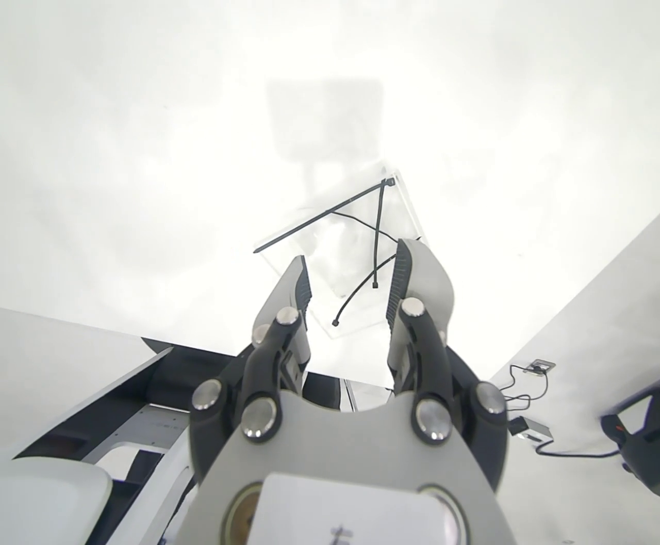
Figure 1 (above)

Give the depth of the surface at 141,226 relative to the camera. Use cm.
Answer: 18.1
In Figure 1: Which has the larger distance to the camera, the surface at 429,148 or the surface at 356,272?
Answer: surface at 356,272
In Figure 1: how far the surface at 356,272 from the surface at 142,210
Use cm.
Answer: 17.0
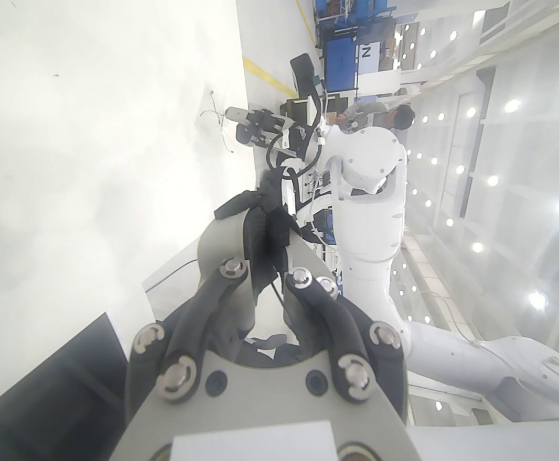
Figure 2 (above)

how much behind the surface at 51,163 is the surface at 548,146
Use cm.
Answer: 361.1
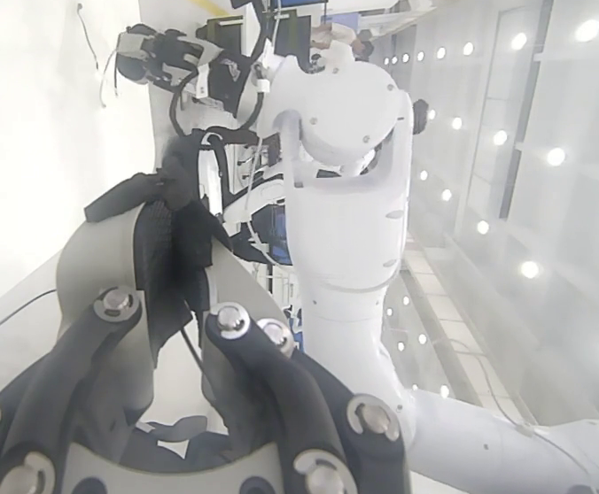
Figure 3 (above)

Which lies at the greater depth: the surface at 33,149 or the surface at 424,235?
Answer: surface at 424,235
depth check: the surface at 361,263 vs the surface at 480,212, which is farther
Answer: surface at 480,212
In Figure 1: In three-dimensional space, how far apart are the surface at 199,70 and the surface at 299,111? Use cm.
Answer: 5.7
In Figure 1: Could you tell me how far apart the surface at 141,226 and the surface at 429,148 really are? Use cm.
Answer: 22.1
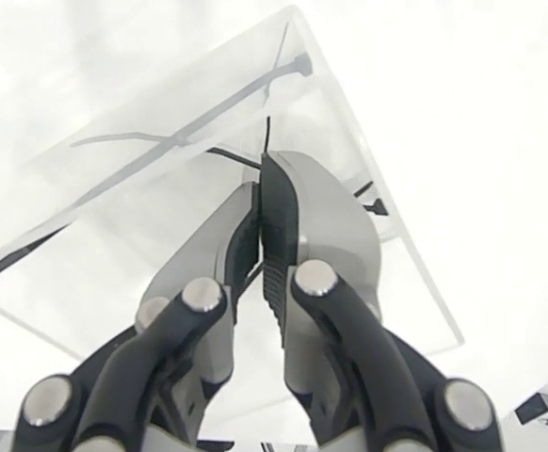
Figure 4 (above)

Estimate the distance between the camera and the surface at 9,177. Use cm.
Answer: 12.1
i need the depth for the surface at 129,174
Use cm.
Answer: 12.3
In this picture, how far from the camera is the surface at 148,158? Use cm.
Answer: 11.9
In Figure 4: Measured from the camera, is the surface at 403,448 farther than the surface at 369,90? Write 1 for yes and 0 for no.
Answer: 0
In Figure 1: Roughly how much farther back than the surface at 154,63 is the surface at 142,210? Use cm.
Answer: 4.7
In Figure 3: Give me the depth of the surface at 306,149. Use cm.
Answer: 37.3
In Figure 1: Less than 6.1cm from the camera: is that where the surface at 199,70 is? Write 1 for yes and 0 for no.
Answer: 0
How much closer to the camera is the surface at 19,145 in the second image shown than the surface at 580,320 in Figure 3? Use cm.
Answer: 518.0
